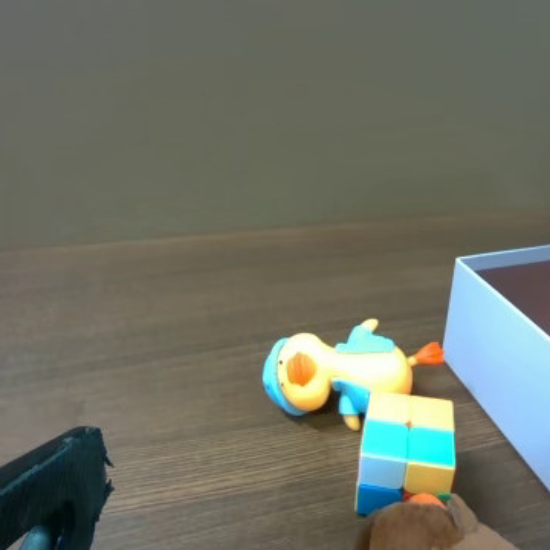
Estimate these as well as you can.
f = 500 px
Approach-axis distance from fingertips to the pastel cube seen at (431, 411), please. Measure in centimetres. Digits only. 15.0
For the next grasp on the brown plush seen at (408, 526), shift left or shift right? right
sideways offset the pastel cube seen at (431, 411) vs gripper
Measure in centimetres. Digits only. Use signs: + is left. -4.9
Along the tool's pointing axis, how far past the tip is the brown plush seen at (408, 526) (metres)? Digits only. 0.069
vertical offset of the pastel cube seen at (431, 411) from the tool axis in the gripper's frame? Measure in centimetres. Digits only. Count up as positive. -12.2
